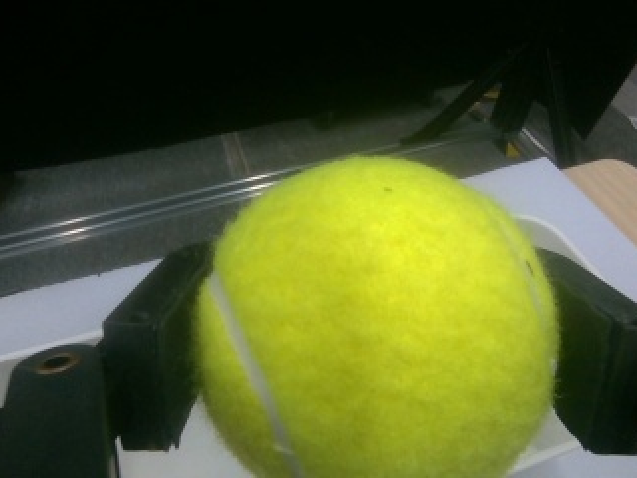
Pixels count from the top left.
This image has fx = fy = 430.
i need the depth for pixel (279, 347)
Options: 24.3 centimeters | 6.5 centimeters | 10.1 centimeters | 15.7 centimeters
6.5 centimeters
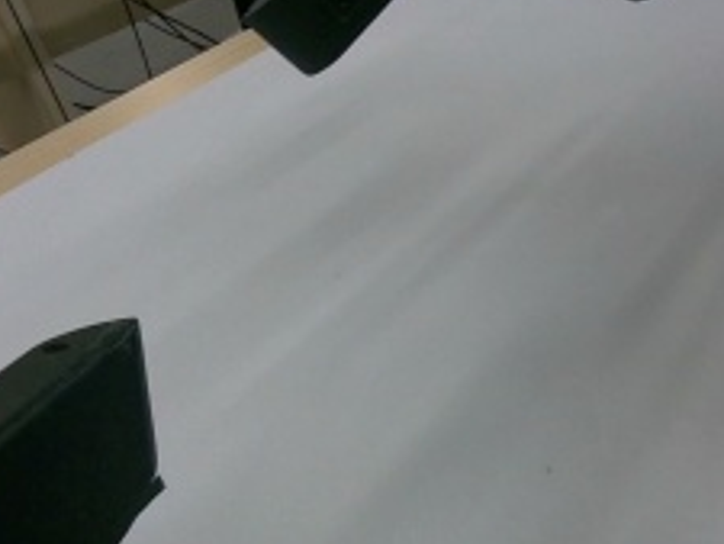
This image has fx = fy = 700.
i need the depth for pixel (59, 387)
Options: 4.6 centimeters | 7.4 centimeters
7.4 centimeters
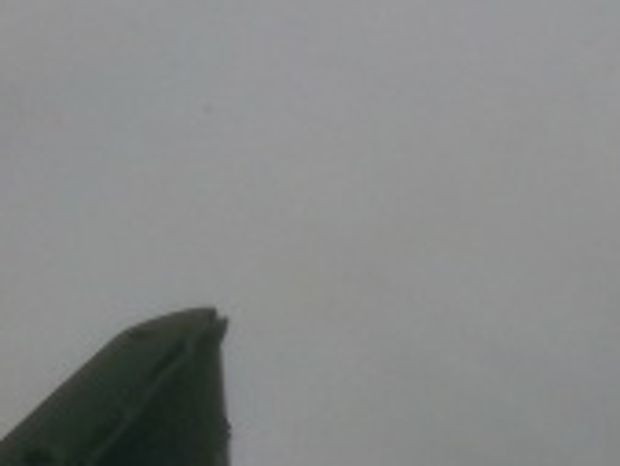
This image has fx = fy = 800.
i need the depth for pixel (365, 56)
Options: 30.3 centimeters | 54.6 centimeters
30.3 centimeters
